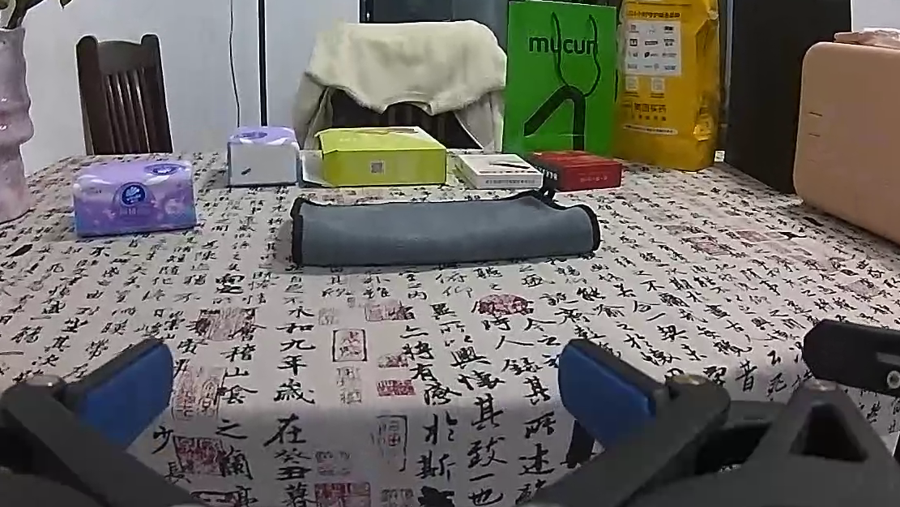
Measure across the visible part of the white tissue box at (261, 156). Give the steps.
Actual span ≈ 10.1 cm
Edge pixels: (227, 156), (298, 156)
Span in the image = 298 − 227 = 71 px
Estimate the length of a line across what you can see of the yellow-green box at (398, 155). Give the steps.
Actual span ≈ 17.5 cm
Edge pixels: (322, 157), (447, 155)
Span in the image = √((447 − 322)² + (157 − 155)²) = 125 px
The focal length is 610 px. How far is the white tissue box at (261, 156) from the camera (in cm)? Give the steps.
Distance from the camera = focal length × actual span / span in the image = 610 × 10.1 / 71 = 86.8 cm
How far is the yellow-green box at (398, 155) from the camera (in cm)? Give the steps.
Distance from the camera = focal length × actual span / span in the image = 610 × 17.5 / 125 = 85.4 cm
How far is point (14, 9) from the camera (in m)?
0.658
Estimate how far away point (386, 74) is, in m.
1.809
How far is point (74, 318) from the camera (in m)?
0.435
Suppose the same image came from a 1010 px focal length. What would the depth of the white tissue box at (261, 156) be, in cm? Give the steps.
Distance from the camera = focal length × actual span / span in the image = 1010 × 10.1 / 71 = 143.7 cm
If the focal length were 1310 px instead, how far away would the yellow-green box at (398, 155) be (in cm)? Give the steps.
Distance from the camera = focal length × actual span / span in the image = 1310 × 17.5 / 125 = 183.4 cm
